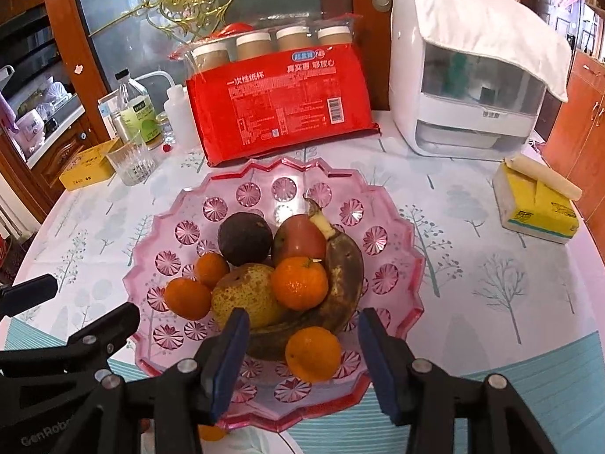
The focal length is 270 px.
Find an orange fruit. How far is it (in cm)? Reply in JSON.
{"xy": [298, 281], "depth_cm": 20.1}
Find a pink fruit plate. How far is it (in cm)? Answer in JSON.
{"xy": [271, 400], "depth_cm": 16.8}
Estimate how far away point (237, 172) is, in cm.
30.0
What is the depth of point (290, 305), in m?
0.204
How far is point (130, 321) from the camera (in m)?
0.121
